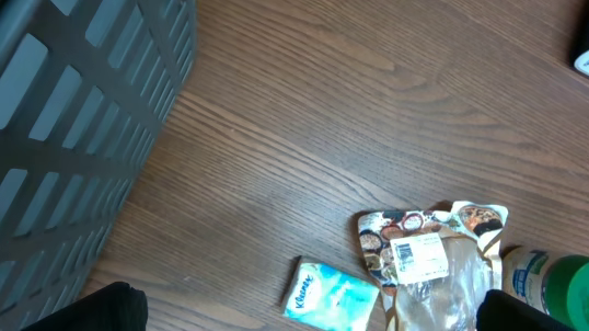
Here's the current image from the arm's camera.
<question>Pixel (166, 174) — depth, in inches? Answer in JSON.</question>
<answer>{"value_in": 12.8}</answer>
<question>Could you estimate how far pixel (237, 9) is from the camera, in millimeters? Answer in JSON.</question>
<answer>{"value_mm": 350}</answer>
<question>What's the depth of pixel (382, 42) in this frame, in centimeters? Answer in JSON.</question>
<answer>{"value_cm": 36.6}</answer>
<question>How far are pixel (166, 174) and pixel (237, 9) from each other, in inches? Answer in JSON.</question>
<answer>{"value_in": 6.7}</answer>
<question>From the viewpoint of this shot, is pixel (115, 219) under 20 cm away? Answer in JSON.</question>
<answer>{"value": false}</answer>
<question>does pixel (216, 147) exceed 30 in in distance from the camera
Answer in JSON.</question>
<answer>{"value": false}</answer>
